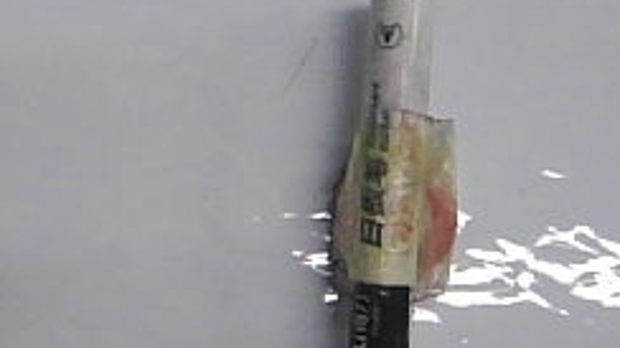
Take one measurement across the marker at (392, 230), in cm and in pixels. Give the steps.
True span ≈ 1.4 cm
Edge pixels: (356, 228), (417, 232)
Span in the image = √((417 − 356)² + (232 − 228)²) = 61 px
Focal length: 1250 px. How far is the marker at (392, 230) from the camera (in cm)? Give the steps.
Depth = focal length × true span ÷ span in the image = 1250 × 1.4 ÷ 61 = 28.7 cm
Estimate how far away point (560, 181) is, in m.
0.315
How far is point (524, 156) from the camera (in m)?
0.314
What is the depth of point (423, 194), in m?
0.291
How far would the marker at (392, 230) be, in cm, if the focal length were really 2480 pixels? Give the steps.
Depth = focal length × true span ÷ span in the image = 2480 × 1.4 ÷ 61 = 56.9 cm
